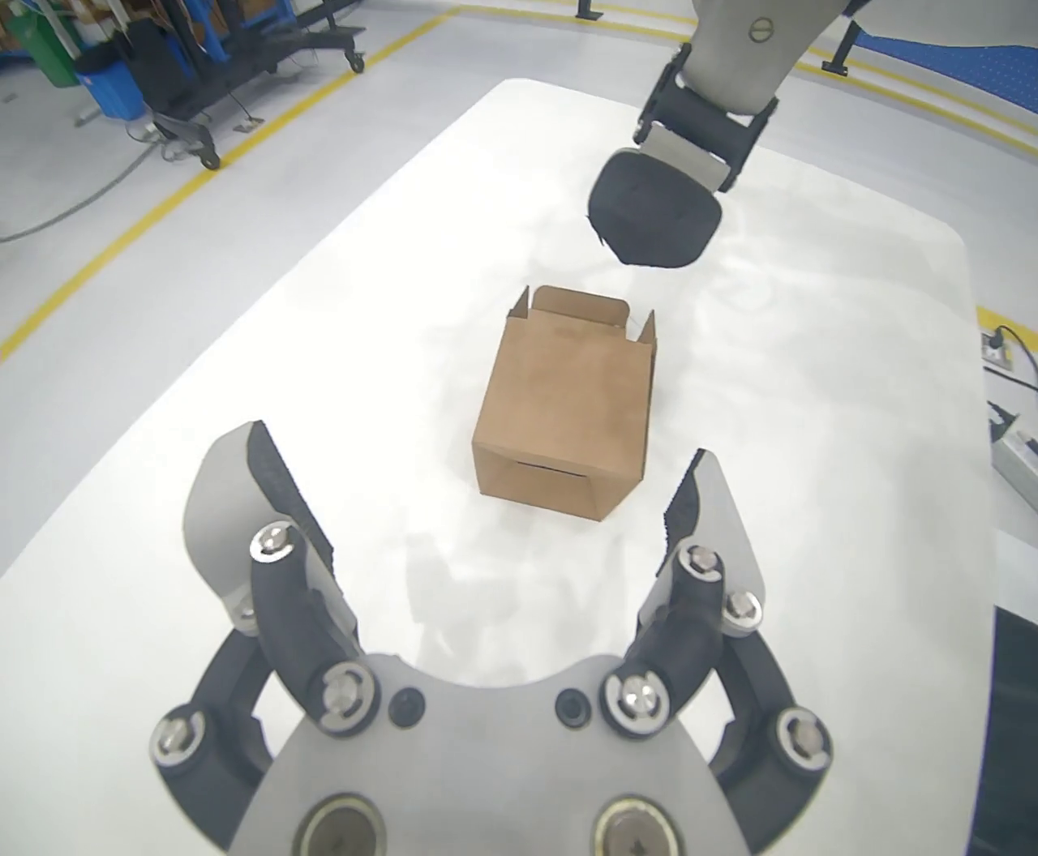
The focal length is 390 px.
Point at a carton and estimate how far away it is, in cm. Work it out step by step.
Position in the image: (569, 404)
Edges: (488, 382), (649, 420)
Size in pixels = √((649 - 488)² + (420 - 382)²) = 165 px
Actual size ≈ 8.1 cm
Distance = focal length · actual size / size in pixels = 390 · 8.1 / 165 = 19.1 cm
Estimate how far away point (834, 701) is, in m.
0.20
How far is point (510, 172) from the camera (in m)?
0.41
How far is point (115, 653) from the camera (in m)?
0.21
